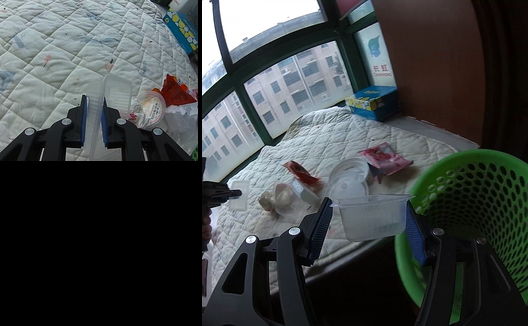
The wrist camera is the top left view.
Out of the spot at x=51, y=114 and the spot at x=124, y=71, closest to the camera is the spot at x=51, y=114.
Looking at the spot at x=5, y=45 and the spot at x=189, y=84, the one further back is the spot at x=189, y=84.
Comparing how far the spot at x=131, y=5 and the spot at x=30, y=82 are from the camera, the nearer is the spot at x=30, y=82.
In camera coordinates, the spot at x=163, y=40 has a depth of 37.6cm.
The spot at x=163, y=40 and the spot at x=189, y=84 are 18.6cm apart.
